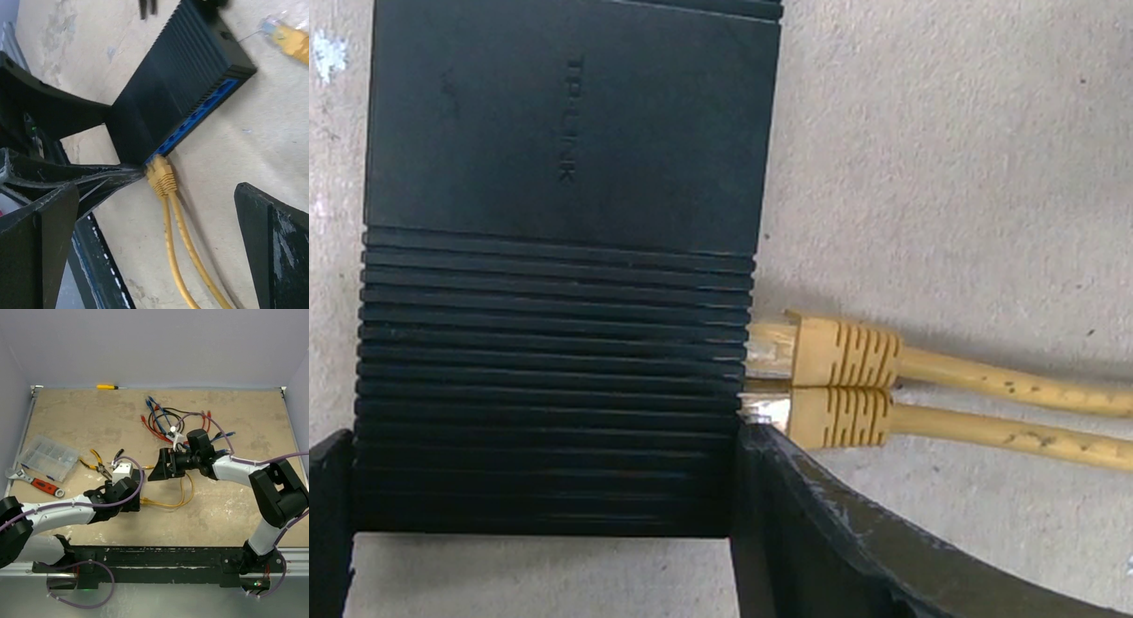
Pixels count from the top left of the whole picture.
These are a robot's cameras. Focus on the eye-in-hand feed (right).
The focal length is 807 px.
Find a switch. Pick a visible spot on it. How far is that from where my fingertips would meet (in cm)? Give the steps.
Where the fingertips would meet: at (559, 441), depth: about 14.8 cm
Switch: at (572, 228), depth: about 12.9 cm
Ahead = object depth - fingertip depth = 12.9 - 14.8 = -1.9 cm
Right of the fingertips: about 0.3 cm
Down from the fingertips: about -3.7 cm
Distance = sqrt(ahead^2 + right^2 + down^2) = sqrt((-1.9)^2 + 0.3^2 + (-3.7)^2) = 4.2 cm
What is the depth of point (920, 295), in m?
0.170
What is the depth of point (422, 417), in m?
0.130
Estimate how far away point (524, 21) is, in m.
0.122
